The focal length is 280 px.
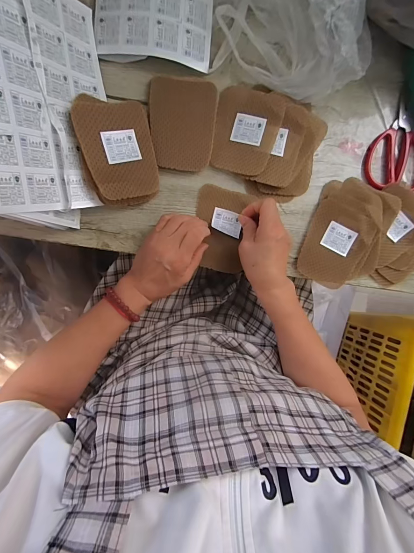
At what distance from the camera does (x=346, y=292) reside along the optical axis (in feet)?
3.288

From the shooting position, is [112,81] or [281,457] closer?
[281,457]

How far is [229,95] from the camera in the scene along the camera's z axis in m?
0.422

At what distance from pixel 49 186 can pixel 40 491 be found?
30.7 centimetres

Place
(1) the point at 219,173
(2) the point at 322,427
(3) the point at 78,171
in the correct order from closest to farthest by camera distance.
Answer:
(2) the point at 322,427 → (3) the point at 78,171 → (1) the point at 219,173

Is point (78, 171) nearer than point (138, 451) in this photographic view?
No

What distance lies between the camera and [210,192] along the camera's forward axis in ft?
1.398

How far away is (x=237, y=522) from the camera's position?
18.8 cm

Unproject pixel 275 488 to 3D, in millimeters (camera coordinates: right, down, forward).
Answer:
(51, 157, 210)

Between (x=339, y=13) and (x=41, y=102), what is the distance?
37.9 centimetres

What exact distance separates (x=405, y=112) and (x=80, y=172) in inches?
20.55

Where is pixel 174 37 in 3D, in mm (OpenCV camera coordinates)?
(-46, -333, 394)

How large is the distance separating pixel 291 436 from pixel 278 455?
2.5 cm

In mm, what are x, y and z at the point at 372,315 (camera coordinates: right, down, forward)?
(515, 120, 878)

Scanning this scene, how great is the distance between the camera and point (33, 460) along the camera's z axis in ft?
0.677

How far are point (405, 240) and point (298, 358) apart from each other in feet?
0.893

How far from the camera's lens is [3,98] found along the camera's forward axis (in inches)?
11.21

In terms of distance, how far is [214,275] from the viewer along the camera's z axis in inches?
20.70

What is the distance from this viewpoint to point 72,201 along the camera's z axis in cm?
36.5

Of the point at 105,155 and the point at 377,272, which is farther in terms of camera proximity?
the point at 377,272

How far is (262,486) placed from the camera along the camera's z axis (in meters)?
0.206

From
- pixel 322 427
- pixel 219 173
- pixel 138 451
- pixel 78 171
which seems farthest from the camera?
pixel 219 173

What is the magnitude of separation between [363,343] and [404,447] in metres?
0.289
